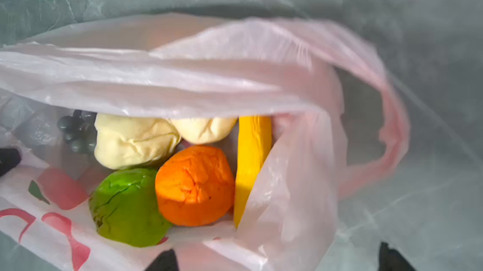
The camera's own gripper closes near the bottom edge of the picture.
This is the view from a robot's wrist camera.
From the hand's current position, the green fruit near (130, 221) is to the left.
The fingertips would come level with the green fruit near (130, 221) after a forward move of 11 cm.
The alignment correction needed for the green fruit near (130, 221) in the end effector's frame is 12 cm to the left and 11 cm down.
